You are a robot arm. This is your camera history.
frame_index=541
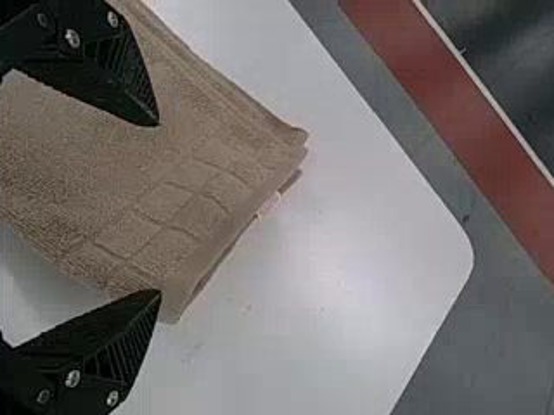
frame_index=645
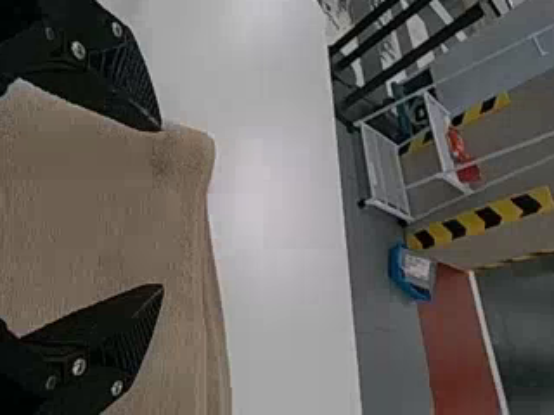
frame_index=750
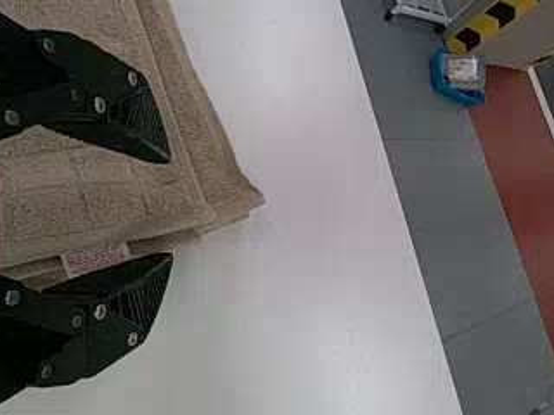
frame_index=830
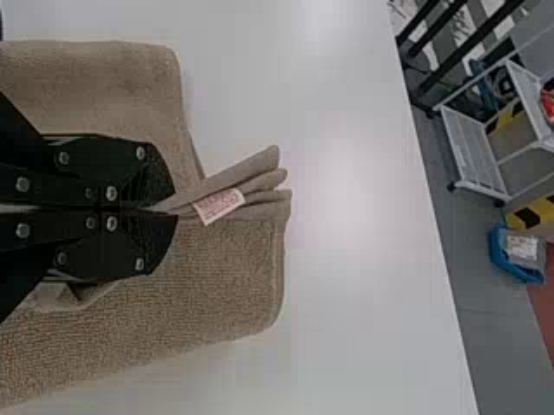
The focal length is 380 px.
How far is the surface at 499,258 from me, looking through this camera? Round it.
180 cm
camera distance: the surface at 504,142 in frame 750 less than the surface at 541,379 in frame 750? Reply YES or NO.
NO
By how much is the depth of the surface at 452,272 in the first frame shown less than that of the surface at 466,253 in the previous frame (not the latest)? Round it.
120 cm
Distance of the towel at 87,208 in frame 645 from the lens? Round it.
29 cm
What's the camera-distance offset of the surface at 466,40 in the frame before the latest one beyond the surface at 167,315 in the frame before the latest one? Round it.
170 cm
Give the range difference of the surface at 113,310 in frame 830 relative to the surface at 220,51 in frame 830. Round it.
-19 cm
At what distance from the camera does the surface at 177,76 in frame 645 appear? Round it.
39 cm
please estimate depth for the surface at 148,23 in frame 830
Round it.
41 cm
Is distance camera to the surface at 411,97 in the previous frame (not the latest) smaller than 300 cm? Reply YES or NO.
YES
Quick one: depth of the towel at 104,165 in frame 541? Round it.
26 cm
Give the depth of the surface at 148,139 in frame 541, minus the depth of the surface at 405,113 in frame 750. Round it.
-139 cm
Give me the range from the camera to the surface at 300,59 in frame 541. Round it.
41 cm
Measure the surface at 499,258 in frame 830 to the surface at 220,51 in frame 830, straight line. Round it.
185 cm
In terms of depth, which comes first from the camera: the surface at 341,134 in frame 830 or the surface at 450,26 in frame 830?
the surface at 341,134 in frame 830
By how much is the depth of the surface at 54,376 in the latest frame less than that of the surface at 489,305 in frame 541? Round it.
145 cm
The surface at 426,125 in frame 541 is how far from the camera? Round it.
202 cm
